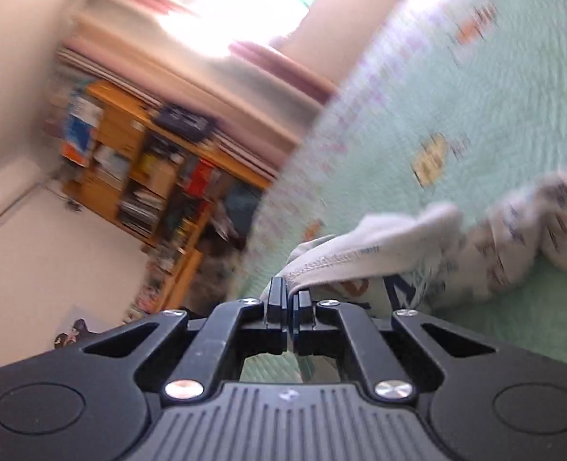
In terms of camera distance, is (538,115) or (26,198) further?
(26,198)

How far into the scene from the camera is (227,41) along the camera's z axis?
2112 millimetres

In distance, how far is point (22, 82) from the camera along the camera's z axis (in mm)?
2014

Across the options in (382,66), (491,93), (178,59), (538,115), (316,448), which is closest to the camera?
(316,448)

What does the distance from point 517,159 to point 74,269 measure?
2550 millimetres

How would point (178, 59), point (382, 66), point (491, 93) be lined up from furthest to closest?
1. point (178, 59)
2. point (382, 66)
3. point (491, 93)

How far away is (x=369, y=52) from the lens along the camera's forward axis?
1.30 meters

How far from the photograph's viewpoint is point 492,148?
34.6cm

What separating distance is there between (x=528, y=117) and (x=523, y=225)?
0.576ft

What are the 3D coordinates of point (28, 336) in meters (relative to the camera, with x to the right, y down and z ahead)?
(-1.506, 0.666, 1.659)

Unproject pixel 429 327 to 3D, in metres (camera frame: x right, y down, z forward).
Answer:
(0.035, 0.024, 0.080)

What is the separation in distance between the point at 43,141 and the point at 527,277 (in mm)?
3553

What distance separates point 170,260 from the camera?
2.38 m

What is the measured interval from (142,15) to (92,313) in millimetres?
2059

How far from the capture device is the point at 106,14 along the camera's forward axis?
81.07 inches

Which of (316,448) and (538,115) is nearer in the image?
(316,448)

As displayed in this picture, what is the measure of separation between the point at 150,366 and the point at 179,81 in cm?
253.5

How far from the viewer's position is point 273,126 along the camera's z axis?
2.27 m

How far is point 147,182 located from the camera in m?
2.47

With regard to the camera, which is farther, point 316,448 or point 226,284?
point 226,284

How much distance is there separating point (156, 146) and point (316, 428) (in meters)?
2.60

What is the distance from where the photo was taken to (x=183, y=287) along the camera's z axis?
1.94m

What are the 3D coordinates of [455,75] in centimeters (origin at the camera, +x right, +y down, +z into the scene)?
(29.0, -25.4, 50.7)
